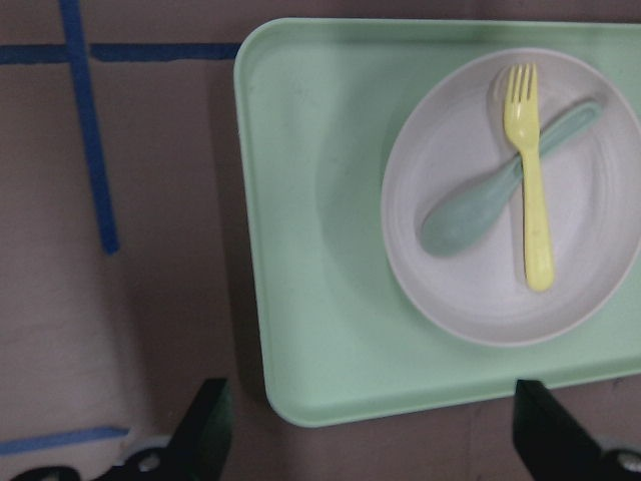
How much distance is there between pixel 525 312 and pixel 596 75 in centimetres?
17.3

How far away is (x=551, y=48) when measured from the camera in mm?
326

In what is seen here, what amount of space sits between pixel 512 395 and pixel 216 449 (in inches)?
11.72

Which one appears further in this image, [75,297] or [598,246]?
[598,246]

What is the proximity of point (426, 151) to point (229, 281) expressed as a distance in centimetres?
16.1

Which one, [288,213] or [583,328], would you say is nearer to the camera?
[288,213]

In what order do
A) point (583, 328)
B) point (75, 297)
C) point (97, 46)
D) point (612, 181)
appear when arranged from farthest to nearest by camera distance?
point (583, 328) → point (612, 181) → point (75, 297) → point (97, 46)

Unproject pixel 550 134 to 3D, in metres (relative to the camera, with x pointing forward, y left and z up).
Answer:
(0.323, -0.157, 0.073)

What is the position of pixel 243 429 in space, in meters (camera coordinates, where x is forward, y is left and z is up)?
(0.335, 0.059, -0.137)

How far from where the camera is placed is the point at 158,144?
29.3 centimetres

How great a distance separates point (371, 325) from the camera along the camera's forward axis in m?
0.338

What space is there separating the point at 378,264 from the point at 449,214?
0.197 ft

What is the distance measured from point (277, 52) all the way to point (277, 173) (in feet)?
0.251

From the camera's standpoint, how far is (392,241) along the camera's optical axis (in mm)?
316

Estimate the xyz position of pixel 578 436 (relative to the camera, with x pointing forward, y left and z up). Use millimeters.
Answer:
(113, -62, -48)

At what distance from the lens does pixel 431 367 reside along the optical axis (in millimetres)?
353

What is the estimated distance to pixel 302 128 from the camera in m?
0.306

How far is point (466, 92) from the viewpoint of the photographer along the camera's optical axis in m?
0.312

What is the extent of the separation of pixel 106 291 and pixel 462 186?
0.824ft

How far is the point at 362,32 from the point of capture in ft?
0.976

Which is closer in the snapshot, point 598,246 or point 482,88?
point 482,88

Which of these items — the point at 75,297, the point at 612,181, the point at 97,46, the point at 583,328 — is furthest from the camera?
the point at 583,328

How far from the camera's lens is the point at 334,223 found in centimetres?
32.0
